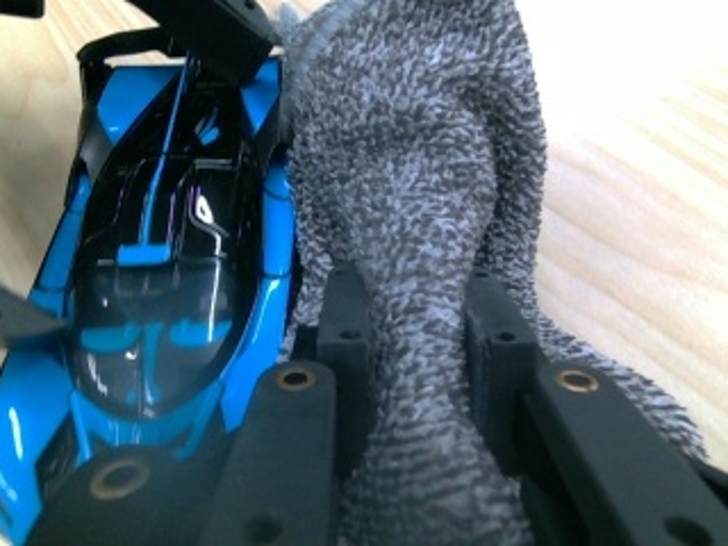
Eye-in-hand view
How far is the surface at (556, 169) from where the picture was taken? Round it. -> The surface at (556, 169) has a depth from the camera of 6 inches.
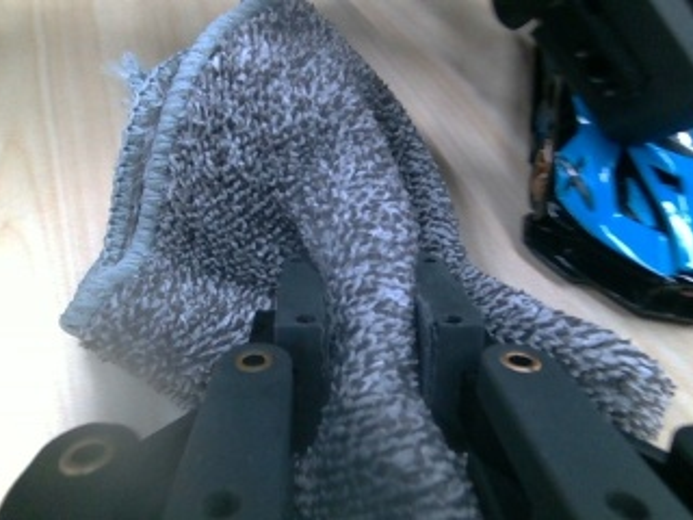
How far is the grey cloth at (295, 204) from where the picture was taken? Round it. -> The grey cloth at (295, 204) has a depth from the camera of 3 inches.
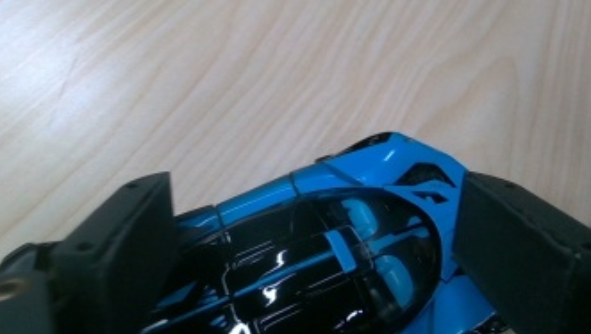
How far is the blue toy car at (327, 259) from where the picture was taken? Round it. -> The blue toy car at (327, 259) has a depth from the camera of 4 inches.
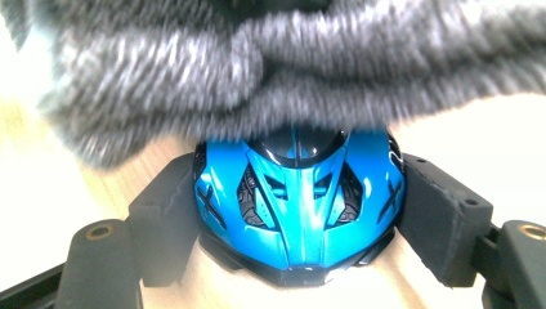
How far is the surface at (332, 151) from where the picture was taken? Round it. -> The surface at (332, 151) has a depth from the camera of 3 inches.
